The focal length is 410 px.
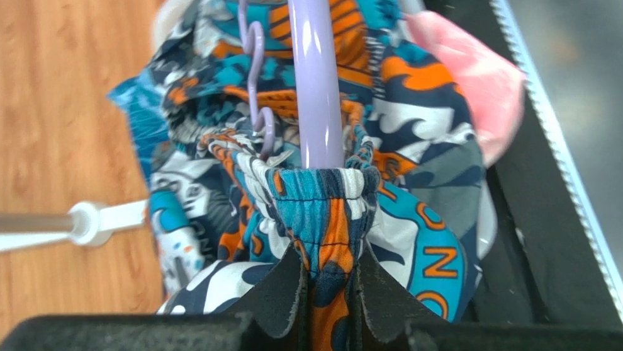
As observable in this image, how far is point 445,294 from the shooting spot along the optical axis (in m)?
0.174

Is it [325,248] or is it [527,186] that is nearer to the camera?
[325,248]

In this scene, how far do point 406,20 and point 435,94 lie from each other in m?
0.078

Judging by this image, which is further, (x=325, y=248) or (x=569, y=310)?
(x=569, y=310)

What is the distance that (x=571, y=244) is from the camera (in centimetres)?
35.6

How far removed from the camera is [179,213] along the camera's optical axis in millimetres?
330

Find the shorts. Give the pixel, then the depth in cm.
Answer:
(328, 234), 10.9 cm

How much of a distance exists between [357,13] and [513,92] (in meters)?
0.138

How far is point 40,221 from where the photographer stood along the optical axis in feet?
1.606

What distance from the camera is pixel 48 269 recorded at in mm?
591

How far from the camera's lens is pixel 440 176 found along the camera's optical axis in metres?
0.265

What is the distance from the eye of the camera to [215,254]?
30.9 centimetres

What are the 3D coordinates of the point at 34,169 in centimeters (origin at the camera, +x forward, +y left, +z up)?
(63.7, 41.7, 0.8)

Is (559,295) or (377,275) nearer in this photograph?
(377,275)

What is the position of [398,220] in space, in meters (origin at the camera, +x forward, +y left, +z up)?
(0.189, -0.041, -0.021)

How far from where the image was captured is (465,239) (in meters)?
0.227

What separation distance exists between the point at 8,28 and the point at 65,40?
14.3 cm

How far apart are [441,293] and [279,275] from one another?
0.101 metres

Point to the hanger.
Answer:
(314,82)
